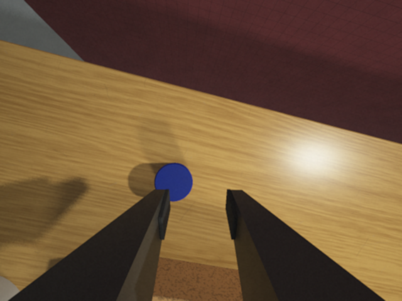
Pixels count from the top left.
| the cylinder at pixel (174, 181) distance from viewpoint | 19.1 centimetres |
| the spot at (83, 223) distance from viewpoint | 21.6 centimetres |
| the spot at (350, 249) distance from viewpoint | 24.6 centimetres |
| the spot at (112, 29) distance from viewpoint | 49.0 centimetres |
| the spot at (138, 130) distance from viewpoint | 22.7 centimetres |
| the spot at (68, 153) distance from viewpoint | 21.8 centimetres |
